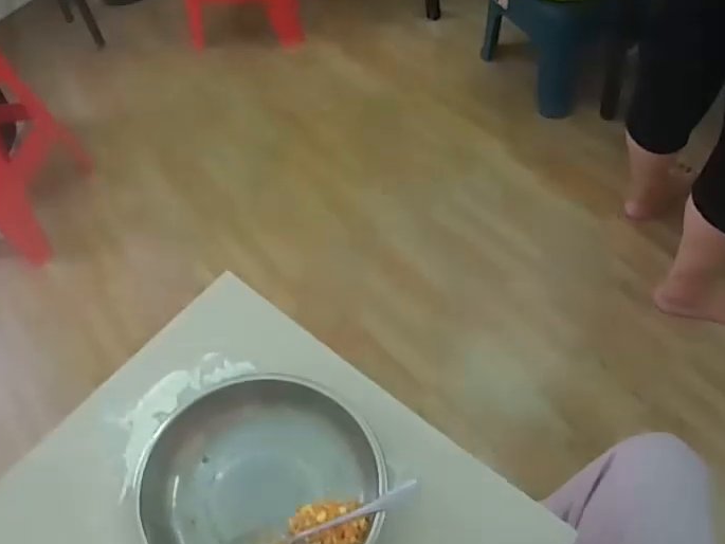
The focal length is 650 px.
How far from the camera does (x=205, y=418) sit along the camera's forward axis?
20.97 inches

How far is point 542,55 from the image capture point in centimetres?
136.4

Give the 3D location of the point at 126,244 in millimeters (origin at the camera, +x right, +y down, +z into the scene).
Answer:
(-512, -58, 1348)

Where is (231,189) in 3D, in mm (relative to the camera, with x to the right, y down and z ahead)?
(-290, -182, 1411)

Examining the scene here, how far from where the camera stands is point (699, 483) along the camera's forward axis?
0.52m

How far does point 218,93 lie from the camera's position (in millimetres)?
1631

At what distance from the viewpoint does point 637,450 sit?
1.872 feet

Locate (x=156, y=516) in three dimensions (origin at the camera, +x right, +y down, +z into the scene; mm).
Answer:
(-168, 206, 496)

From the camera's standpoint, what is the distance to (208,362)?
61.5cm

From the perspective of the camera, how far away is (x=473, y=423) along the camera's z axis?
1.08 m

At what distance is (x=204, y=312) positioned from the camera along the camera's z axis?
64.9 cm

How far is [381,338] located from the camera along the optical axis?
1170 millimetres

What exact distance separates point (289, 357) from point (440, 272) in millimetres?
652
